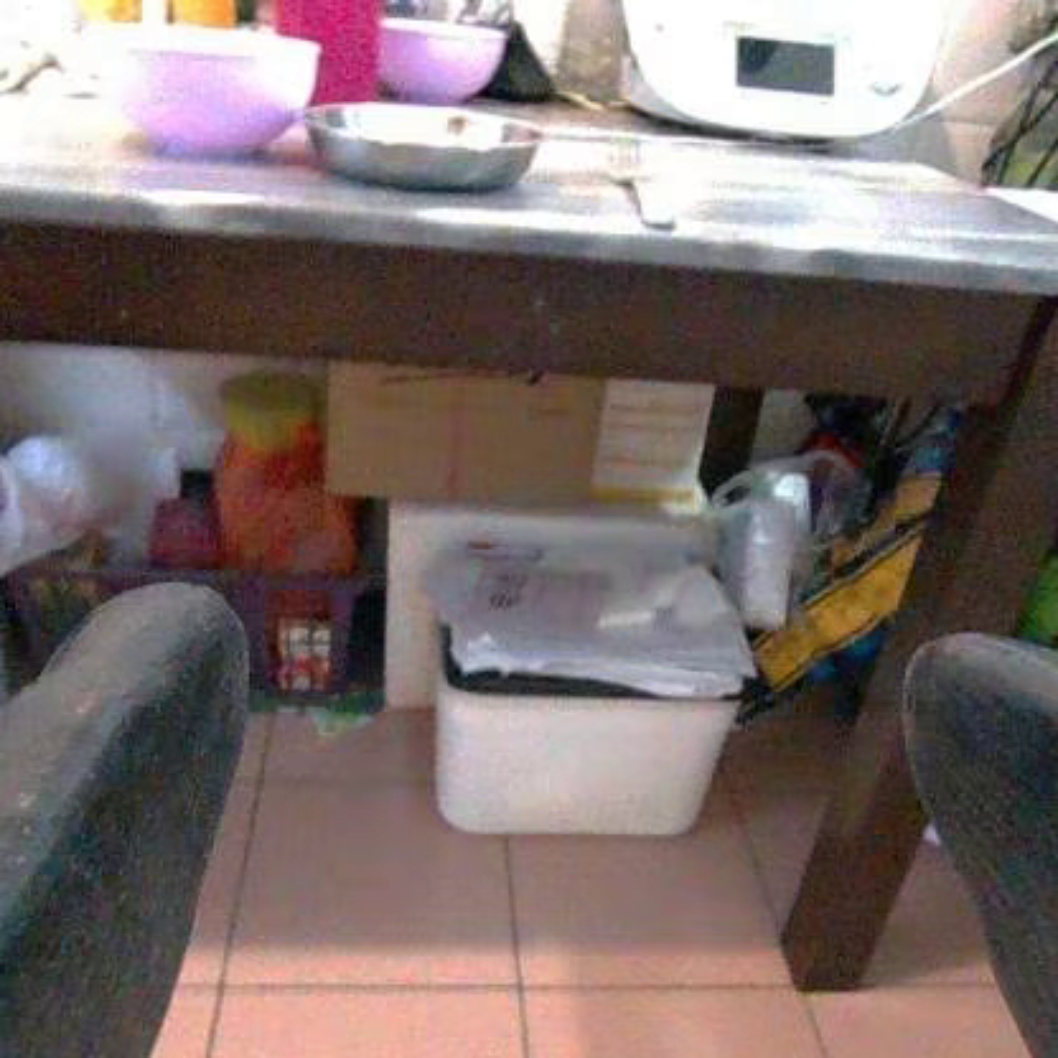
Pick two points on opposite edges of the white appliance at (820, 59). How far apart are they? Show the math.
Real size ≈ 28.3 cm
Opposite edges: (629, 59), (937, 59)
Size in the image = 937 - 629 = 308 px
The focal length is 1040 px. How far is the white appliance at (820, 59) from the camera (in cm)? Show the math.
Distance from the camera = focal length · real size / size in the image = 1040 · 28.3 / 308 = 95.6 cm
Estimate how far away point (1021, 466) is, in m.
0.716
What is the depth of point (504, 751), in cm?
111.0
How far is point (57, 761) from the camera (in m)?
0.068
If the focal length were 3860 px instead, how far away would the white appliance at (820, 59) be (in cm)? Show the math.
Distance from the camera = focal length · real size / size in the image = 3860 · 28.3 / 308 = 354.7 cm
